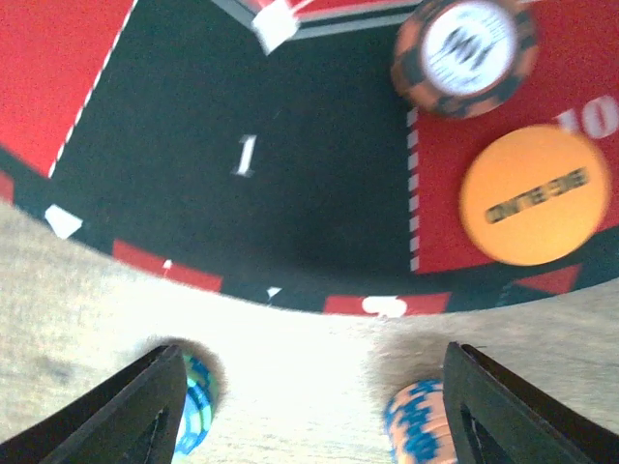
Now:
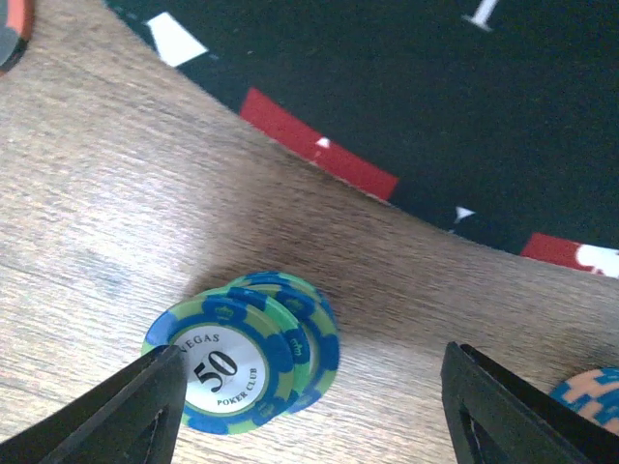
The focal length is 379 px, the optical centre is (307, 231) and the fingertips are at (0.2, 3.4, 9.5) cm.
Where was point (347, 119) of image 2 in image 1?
[179, 245]
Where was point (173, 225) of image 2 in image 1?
[92, 329]
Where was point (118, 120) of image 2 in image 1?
[42, 273]
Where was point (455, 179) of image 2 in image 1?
[260, 270]
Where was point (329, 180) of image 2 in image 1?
[179, 286]
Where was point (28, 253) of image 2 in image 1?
[5, 366]
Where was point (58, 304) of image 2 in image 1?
[31, 395]
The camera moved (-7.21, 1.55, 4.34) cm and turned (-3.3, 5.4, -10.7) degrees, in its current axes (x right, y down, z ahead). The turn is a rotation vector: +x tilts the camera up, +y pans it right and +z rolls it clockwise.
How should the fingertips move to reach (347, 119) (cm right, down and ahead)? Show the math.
In image 1: (179, 245)
Lens distortion: small
Corrected for the turn = (179, 245) rotated by (3.3, -5.4, 10.7) degrees = (139, 195)
Shift in x = 139 − 347 = -208 px
Pixels from centre = 139 − 307 = -168 px
Depth = (focal length × move right − pixels from centre × move ahead) / shift = (379 × (-7.21) − (-168) × 4.34) / (-208) = (-2732.59 − (-729.12)) / (-208) = -2003.47 / (-208) = 9.6 cm
Right of the camera = (x − centre x) × depth / focal length = (347 − 307) × 9.6 / 379 = 1.0 cm
Down from the camera = (y − centre y) × depth / focal length = (119 − 231) × 9.6 / 379 = -2.8 cm
Offset = (right, down, depth) − fingertips = (1.0, -2.8, 9.6) − (0.2, 3.4, 9.5) = (0.8, -6.2, 0.1) cm
Between the fingers? no
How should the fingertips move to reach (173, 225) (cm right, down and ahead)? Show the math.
In image 1: (92, 329)
Lens distortion: small
Corrected for the turn = (92, 329) rotated by (3.3, -5.4, 10.7) degrees = (31, 265)
Shift in x = 31 − 173 = -142 px
Pixels from centre = 31 − 307 = -276 px
Depth = (focal length × move right − pixels from centre × move ahead) / shift = (379 × (-7.21) − (-276) × 4.34) / (-142) = (-2732.59 − (-1197.84)) / (-142) = -1534.75 / (-142) = 10.8 cm
Right of the camera = (x − centre x) × depth / focal length = (173 − 307) × 10.8 / 379 = -3.8 cm
Down from the camera = (y − centre y) × depth / focal length = (225 − 231) × 10.8 / 379 = -0.2 cm
Offset = (right, down, depth) − fingertips = (-3.8, -0.2, 10.8) − (0.2, 3.4, 9.5) = (-4.0, -3.6, 1.3) cm
Between the fingers? no
